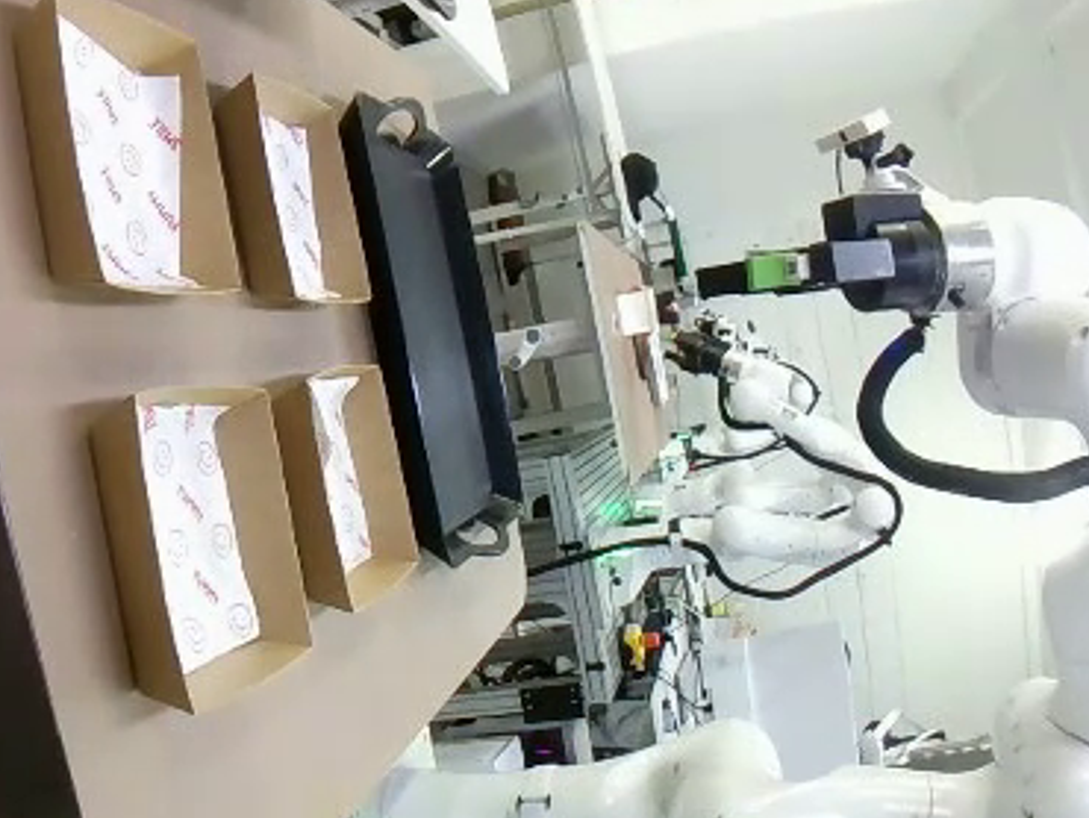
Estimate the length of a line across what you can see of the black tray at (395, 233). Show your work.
True size ≈ 41.1 cm
Edge pixels: (389, 105), (476, 553)
Size in the image = √((476 - 389)² + (553 - 105)²) = 456 px
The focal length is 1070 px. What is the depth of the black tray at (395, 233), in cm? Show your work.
Depth = focal length · true size / size in the image = 1070 · 41.1 / 456 = 96.4 cm
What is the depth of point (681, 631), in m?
2.84
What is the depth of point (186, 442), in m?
0.53
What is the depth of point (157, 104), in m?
0.54
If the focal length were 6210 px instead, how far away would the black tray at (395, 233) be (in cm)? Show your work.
Depth = focal length · true size / size in the image = 6210 · 41.1 / 456 = 559.7 cm
